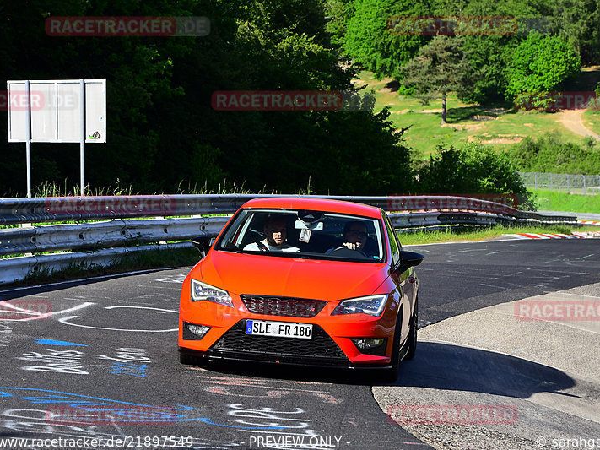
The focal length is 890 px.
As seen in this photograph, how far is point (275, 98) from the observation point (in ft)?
182

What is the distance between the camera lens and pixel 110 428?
5.15 metres

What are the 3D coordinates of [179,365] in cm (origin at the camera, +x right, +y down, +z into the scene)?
(-98, 114, 721)

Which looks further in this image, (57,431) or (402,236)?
(402,236)

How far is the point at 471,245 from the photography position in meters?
24.1

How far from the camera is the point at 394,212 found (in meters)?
24.9

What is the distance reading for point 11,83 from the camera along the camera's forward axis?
1650cm

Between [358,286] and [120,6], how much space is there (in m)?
34.4

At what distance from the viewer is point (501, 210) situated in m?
33.6

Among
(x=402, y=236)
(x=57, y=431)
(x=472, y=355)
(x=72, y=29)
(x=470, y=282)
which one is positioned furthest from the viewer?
(x=72, y=29)

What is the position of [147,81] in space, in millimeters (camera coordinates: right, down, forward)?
(-7059, -6630, 41089)

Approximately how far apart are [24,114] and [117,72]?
22125 mm

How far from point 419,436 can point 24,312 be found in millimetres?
5269

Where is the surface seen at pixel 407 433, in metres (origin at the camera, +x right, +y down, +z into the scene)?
(0.67, 1.31, 5.61)

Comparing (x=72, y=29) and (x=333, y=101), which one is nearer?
(x=72, y=29)

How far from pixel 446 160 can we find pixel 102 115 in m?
35.7

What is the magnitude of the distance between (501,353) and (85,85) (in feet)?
34.5

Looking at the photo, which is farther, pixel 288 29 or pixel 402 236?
pixel 288 29

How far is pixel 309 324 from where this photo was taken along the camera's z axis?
666 centimetres

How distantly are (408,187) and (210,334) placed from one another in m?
49.6

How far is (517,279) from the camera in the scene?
52.7ft

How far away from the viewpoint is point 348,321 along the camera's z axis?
6.74m

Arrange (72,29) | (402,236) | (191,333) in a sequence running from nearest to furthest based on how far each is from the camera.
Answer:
(191,333)
(402,236)
(72,29)
